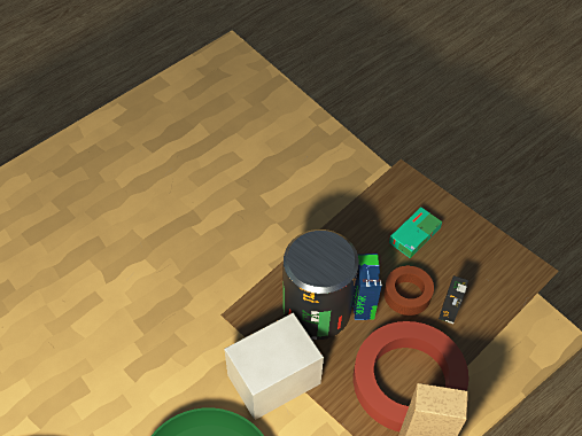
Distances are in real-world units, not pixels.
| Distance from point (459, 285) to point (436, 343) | 65 millimetres |
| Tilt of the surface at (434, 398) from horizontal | 0° |
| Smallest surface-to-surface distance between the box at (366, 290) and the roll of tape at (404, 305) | 14 millimetres |
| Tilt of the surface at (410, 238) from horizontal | 0° |
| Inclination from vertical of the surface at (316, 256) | 90° |
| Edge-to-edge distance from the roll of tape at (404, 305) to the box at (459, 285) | 14 millimetres |
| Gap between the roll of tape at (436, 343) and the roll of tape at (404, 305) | 20 millimetres |
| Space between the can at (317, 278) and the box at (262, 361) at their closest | 9 millimetres |
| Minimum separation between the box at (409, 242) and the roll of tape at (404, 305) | 21 millimetres |
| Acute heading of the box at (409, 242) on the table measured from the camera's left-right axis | 47° |
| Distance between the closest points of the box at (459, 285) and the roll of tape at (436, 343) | 24 millimetres |
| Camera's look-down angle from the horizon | 55° |
